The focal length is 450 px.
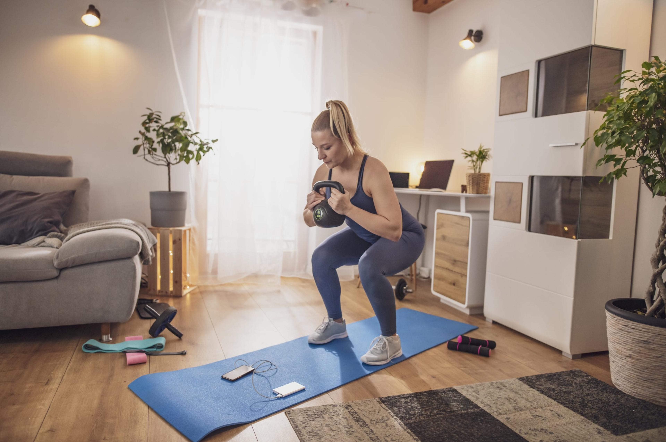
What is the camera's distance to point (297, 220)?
3.78m

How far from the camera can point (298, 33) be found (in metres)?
3.76

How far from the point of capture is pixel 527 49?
8.23ft

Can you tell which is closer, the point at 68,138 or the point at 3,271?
the point at 3,271

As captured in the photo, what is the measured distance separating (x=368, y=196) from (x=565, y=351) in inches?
49.5

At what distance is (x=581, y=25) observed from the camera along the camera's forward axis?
2188 mm

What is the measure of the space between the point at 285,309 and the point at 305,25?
2.33m

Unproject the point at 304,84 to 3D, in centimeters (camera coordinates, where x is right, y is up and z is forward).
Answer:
(-24, 114, 379)

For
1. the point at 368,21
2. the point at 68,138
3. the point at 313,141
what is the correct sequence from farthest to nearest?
the point at 368,21, the point at 68,138, the point at 313,141

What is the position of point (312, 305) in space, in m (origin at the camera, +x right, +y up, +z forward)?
(-0.13, -0.57, 3.05)

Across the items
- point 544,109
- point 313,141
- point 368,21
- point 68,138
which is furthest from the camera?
point 368,21

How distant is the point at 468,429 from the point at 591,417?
0.49 meters

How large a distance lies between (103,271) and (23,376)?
55 cm

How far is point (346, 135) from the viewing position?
1983 mm

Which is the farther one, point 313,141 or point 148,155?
point 148,155

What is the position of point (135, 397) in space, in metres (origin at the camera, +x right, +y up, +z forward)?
(-0.74, -0.66, 1.69)

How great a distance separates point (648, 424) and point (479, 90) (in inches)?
101

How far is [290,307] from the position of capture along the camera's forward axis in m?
3.00

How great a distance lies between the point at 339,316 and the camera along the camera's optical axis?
238 cm

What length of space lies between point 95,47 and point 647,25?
3462mm

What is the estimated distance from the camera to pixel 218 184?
3502 millimetres

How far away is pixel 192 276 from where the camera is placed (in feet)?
11.4
